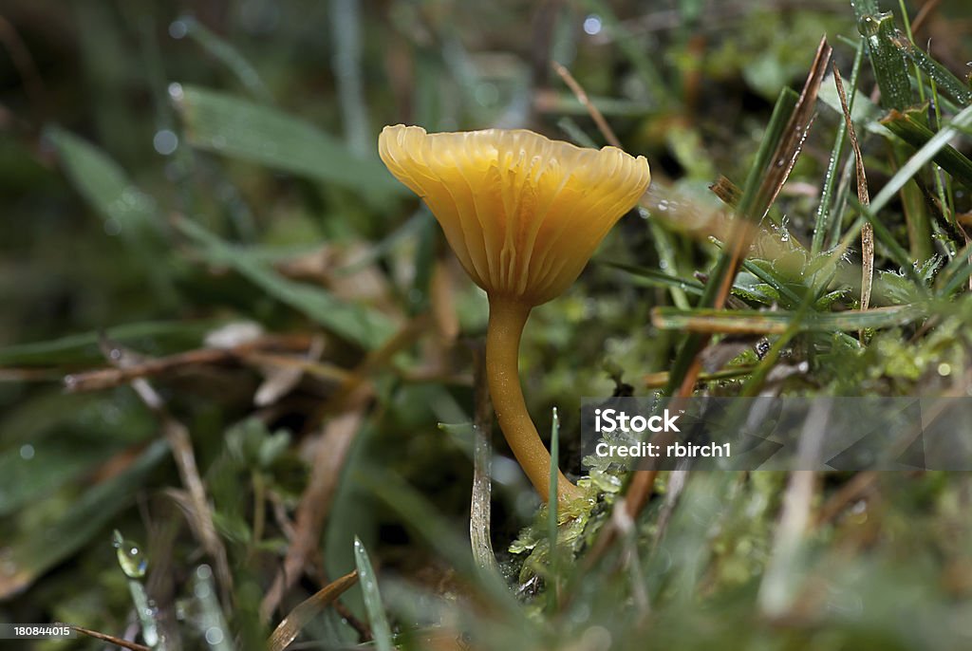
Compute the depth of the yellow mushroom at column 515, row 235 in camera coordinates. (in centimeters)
8.1 cm
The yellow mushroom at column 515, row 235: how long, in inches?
1.1 in
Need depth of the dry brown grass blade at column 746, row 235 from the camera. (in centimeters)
7.4 cm
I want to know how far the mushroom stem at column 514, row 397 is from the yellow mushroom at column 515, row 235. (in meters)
0.013 m
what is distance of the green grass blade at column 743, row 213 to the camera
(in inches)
3.0 in
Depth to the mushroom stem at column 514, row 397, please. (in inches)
3.3 in
